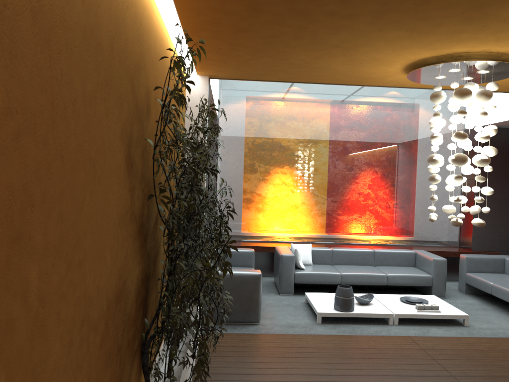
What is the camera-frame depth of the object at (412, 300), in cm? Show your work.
Edges: (400, 299), (428, 301)
Real size across the view ~ 41.1 cm
Size in the image = sqrt((428 - 400)**2 + (301 - 299)**2) = 28 px
Focal length ~ 440 px
Depth = focal length * real size / size in the image = 440 * 41.1 / 28 = 645.9 cm
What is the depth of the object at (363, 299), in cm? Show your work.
Edges: (355, 299), (373, 296)
Real size across the view ~ 25.2 cm
Size in the image = sqrt((373 - 355)**2 + (299 - 296)**2) = 18 px
Depth = focal length * real size / size in the image = 440 * 25.2 / 18 = 616.0 cm
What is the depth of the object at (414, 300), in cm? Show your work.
Edges: (405, 299), (422, 301)
Real size across the view ~ 25.4 cm
Size in the image = sqrt((422 - 405)**2 + (301 - 299)**2) = 17 px
Depth = focal length * real size / size in the image = 440 * 25.4 / 17 = 657.4 cm
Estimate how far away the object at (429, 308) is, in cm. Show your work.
Edges: (415, 308), (438, 308)
Real size across the view ~ 31.9 cm
Size in the image = 438 - 415 = 23 px
Depth = focal length * real size / size in the image = 440 * 31.9 / 23 = 610.3 cm
